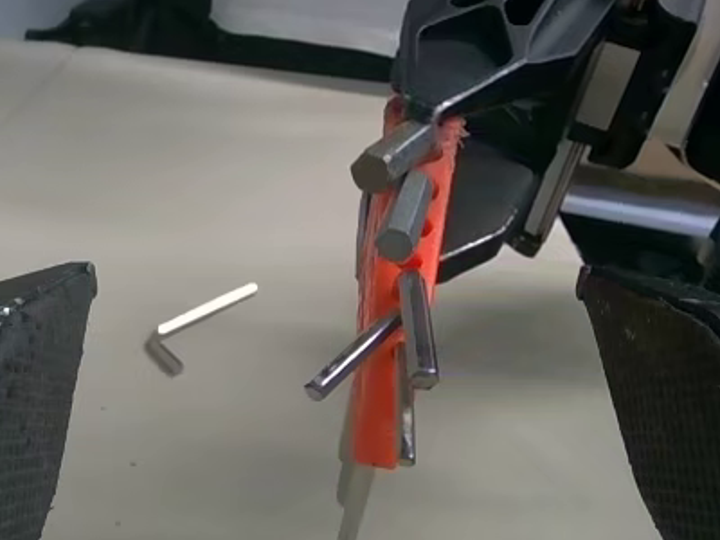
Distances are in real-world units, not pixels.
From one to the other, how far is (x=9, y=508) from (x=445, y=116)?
0.248 feet

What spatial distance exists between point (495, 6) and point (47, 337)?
0.303 ft

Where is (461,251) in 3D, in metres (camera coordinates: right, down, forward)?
(0.020, -0.004, 0.145)

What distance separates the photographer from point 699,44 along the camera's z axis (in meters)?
0.162

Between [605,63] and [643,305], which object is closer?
[643,305]

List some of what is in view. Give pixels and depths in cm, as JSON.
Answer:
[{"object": "loose hex key", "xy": [209, 310], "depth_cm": 34.0}]

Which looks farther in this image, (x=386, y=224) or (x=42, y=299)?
(x=386, y=224)

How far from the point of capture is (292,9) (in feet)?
2.094

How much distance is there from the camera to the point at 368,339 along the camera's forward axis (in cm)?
10.6

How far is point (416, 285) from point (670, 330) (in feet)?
0.112

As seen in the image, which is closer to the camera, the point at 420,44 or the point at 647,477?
the point at 647,477

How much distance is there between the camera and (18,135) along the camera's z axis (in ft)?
1.522

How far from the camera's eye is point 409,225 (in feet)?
0.329

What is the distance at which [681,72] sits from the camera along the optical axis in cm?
16.4

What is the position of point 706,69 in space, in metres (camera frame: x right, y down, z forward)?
(0.075, -0.044, 0.162)

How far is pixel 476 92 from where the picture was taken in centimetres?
11.0

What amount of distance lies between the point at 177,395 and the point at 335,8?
0.451m

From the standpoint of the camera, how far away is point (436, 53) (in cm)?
11.8
